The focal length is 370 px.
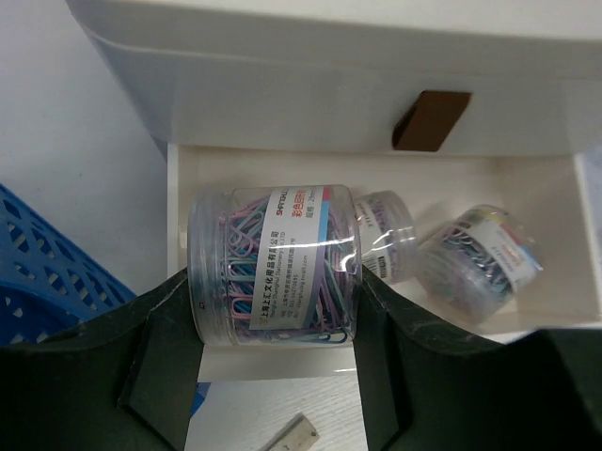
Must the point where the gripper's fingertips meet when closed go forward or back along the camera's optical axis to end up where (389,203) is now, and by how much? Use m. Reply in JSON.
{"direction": "forward", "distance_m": 0.067}

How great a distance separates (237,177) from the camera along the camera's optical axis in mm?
261

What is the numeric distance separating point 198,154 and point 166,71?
13.1 cm

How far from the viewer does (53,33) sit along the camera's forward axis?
0.355 m

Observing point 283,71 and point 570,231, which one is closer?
point 283,71

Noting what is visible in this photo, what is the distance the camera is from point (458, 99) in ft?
0.466

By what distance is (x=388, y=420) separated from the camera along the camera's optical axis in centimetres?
8.3

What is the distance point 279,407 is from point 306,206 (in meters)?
0.247

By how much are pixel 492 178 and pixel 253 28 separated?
0.240 m

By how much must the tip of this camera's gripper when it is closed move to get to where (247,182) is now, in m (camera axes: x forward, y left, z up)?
(0.112, 0.027, 0.049)

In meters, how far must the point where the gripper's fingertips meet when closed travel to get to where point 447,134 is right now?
0.093

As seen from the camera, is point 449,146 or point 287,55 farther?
point 449,146

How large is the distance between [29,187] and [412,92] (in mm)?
337

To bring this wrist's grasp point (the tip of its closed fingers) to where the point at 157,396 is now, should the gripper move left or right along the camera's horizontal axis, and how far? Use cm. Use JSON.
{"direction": "left", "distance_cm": 2.7}

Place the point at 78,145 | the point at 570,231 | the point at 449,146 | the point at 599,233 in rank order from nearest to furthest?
the point at 449,146
the point at 570,231
the point at 78,145
the point at 599,233

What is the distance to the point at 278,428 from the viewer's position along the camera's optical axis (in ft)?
1.018

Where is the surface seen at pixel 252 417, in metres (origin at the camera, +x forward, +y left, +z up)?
(0.310, 0.035, -0.159)

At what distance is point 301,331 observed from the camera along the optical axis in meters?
0.127

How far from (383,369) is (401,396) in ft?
0.049

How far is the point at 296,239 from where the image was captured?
0.120 meters

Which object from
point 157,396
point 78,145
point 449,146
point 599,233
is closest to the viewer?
point 157,396

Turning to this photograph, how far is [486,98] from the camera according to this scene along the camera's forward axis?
0.145 metres

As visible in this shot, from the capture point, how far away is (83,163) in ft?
1.099

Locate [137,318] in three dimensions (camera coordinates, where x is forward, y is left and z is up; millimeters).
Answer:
(87, 37, -21)

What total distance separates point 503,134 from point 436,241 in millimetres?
78

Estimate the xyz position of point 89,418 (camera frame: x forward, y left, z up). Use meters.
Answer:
(0.063, 0.035, -0.033)

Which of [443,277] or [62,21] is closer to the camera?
[443,277]
